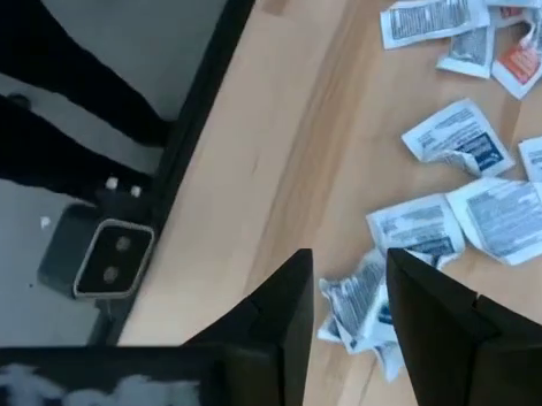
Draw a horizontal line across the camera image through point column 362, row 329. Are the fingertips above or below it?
above
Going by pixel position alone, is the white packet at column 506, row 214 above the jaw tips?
yes
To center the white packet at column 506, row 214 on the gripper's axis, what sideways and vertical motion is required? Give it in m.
right: 0.090, then down: 0.020
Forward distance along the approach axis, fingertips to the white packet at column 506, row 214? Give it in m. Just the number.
0.092
